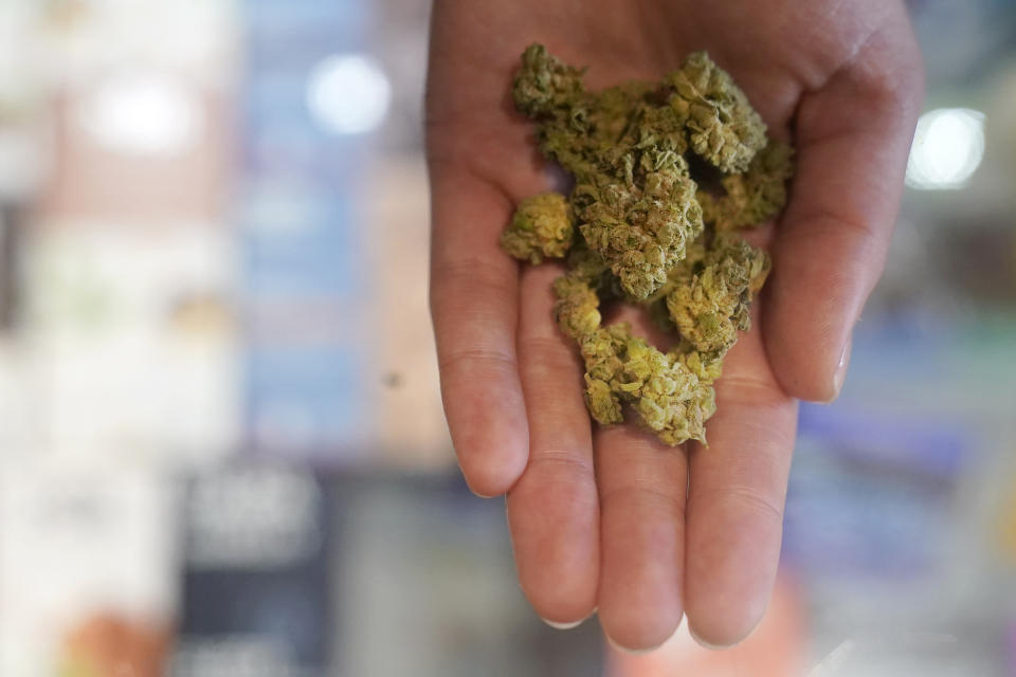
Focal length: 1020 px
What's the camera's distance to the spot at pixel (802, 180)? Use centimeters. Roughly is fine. 20 cm
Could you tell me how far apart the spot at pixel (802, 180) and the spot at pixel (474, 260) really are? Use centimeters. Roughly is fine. 7 cm
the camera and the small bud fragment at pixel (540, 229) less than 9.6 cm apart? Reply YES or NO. NO
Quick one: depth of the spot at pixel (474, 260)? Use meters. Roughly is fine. 0.21 m
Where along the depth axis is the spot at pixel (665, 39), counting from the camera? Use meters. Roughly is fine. 0.22 m
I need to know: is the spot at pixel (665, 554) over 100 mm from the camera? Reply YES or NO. YES
